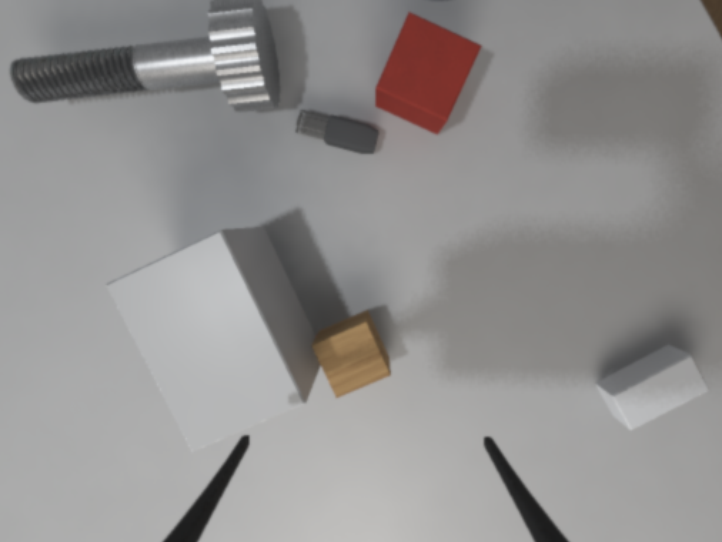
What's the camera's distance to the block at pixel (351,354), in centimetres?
21.8 cm
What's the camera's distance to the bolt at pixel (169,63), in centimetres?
20.1 cm
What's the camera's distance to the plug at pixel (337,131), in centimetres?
22.2 cm
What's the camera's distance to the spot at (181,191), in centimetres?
24.1 cm
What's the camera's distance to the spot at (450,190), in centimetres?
23.6 cm
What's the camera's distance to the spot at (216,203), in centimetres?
24.1 cm
